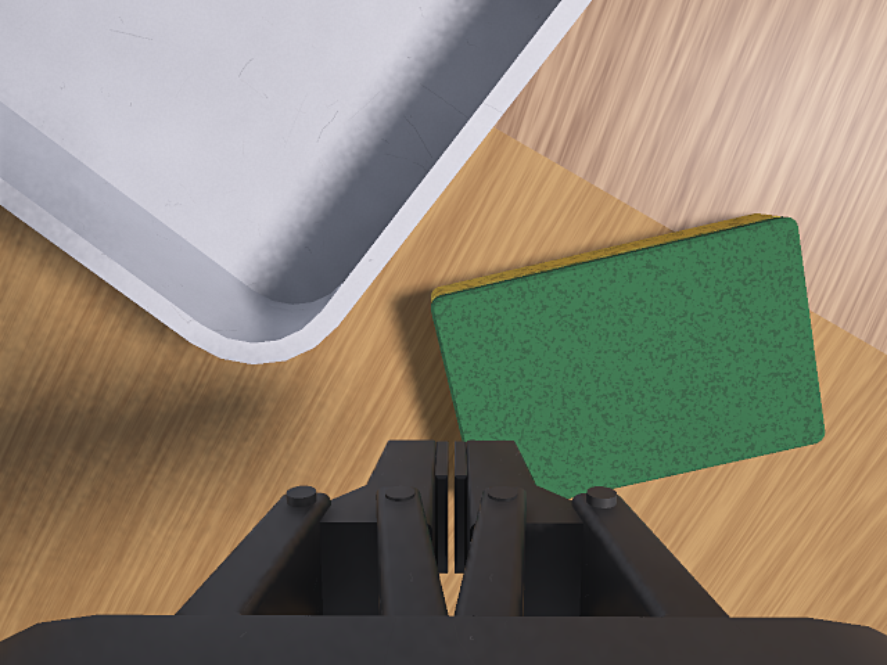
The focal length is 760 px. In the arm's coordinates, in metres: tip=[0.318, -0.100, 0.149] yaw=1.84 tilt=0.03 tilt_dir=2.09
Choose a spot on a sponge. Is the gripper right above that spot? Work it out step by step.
Sponge: pixel (639, 355)
Where the gripper would land: (441, 355)
Gap right in the picture ≈ 0.060 m
Gap up in the picture ≈ 0.005 m
Picture right, in the arm's axes = (cos(yaw), sin(yaw)) = (cos(1.84), sin(1.84)) = (-0.266, 0.964)
Picture up, in the arm's axes = (-sin(yaw), cos(yaw)) = (-0.964, -0.266)
Move = gap right * picture right + gap up * picture up = 0.060 * (-0.266, 0.964) + 0.005 * (-0.964, -0.266) = (-0.021, 0.057) m
Goal = tip + move = (0.318, -0.100) + (-0.021, 0.057) = (0.297, -0.043) m
Length of the move = sqrt((-0.021)^2 + 0.057^2) = 0.061 m
Lined up (within 0.02 m)? 0.061 >= 0.02, so no
